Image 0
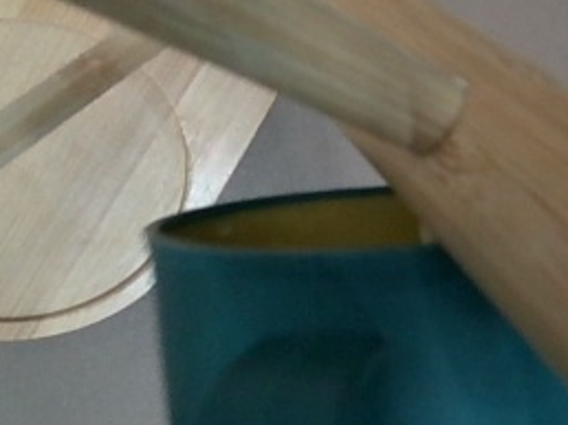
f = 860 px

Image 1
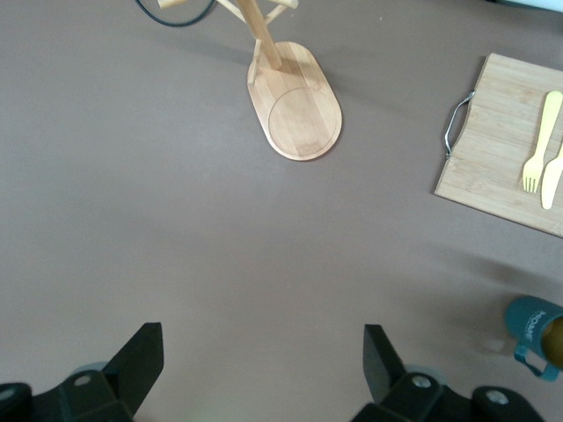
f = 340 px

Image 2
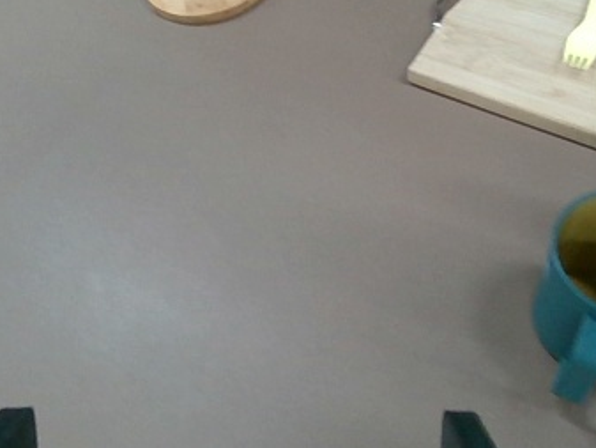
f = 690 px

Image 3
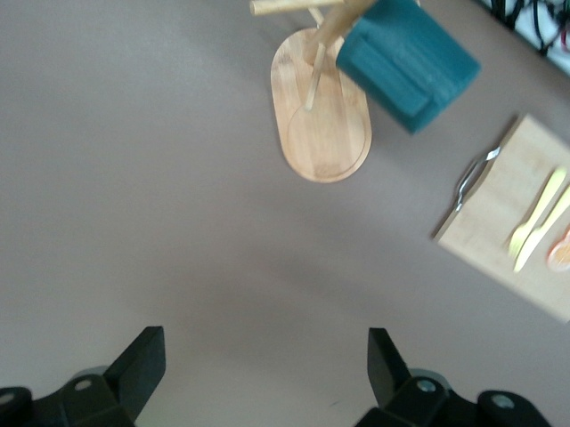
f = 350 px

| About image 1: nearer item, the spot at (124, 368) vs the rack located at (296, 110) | spot at (124, 368) |
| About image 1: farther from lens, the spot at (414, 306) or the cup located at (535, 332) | spot at (414, 306) |
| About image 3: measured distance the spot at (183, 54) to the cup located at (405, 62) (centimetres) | 33.2 |
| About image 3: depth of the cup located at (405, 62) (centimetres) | 26.8 |
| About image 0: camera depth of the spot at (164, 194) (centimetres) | 34.7 |
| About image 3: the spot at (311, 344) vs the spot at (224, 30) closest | spot at (224, 30) |
